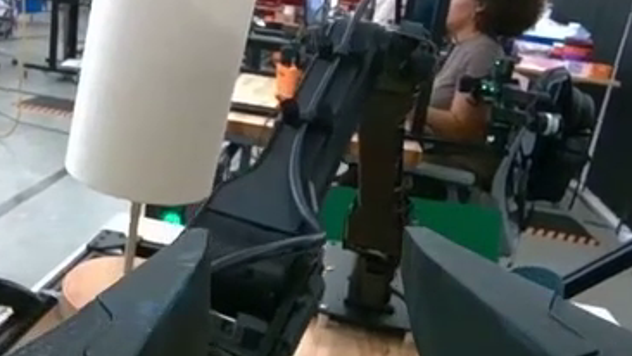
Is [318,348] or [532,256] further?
[532,256]

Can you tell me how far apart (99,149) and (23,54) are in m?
5.914

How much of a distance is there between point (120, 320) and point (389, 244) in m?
0.612

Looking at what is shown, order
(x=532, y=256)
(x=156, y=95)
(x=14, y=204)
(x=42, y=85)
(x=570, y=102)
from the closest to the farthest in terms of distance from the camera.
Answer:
(x=156, y=95) → (x=570, y=102) → (x=14, y=204) → (x=532, y=256) → (x=42, y=85)

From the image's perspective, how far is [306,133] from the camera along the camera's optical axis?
1.155 ft

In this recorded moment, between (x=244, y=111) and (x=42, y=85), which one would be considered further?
(x=42, y=85)

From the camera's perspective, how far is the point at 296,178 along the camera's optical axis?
326 millimetres

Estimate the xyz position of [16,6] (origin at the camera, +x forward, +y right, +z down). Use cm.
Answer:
(529.3, -302.0, -173.2)

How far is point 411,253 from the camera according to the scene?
103mm

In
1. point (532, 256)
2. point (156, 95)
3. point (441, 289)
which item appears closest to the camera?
point (441, 289)

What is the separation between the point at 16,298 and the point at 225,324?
411 mm

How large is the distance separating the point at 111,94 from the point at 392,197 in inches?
12.18

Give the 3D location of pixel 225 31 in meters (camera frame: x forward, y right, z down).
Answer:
(0.513, -0.085, -0.136)

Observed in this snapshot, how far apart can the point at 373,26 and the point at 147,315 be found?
357 millimetres

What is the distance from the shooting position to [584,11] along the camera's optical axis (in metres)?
4.396

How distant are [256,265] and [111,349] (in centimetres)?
22.9

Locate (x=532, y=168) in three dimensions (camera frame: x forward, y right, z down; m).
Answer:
(1.936, 0.714, -0.033)

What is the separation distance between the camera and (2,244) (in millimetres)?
2422

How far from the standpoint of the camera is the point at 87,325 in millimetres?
66

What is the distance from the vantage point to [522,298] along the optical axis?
79 mm

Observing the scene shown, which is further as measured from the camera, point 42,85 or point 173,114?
point 42,85

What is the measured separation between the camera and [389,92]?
1.594 ft

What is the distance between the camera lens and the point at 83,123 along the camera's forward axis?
0.525 metres
